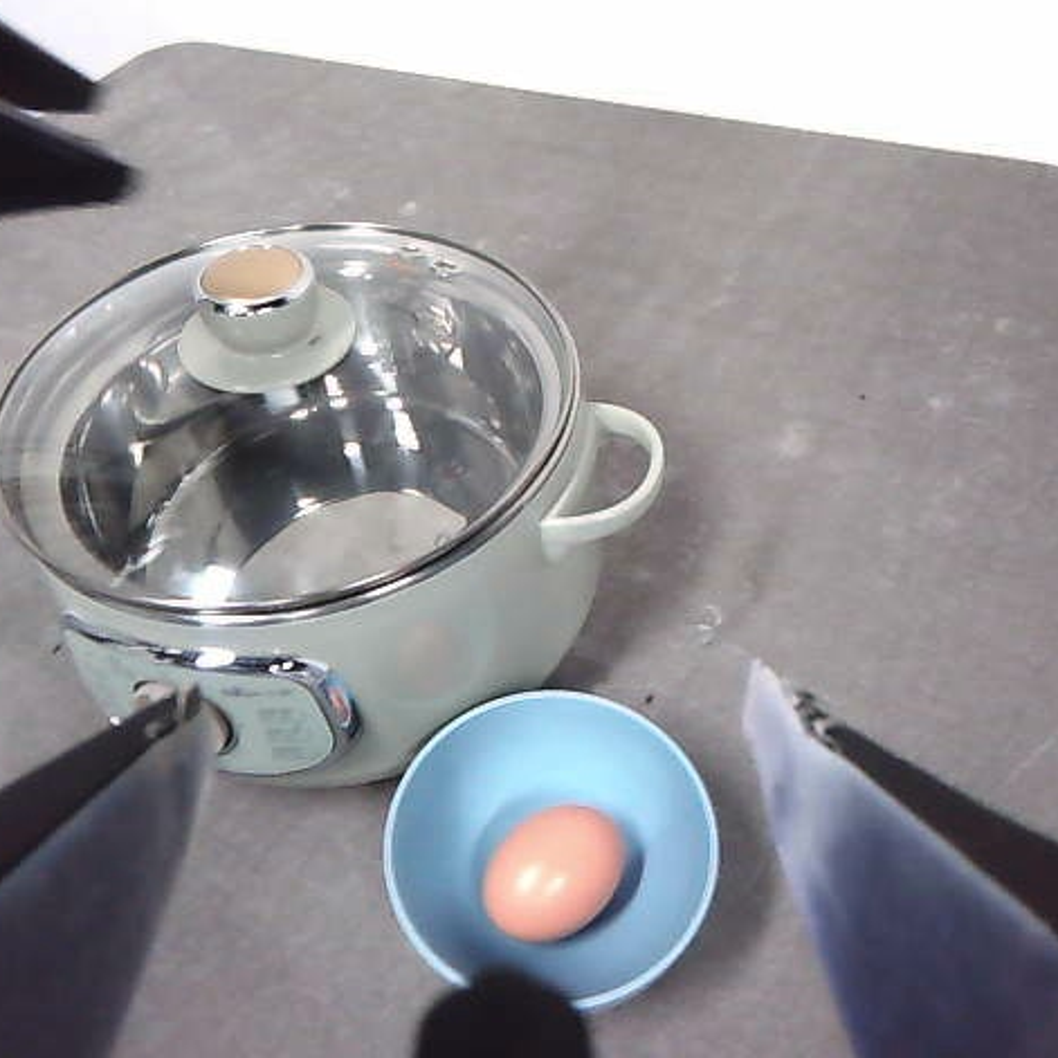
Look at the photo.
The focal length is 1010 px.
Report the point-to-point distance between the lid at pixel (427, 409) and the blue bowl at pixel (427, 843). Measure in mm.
209
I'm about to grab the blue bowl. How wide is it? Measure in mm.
120
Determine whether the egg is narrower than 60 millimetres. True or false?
true
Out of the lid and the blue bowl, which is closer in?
blue bowl
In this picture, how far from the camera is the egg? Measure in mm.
375
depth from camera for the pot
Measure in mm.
383
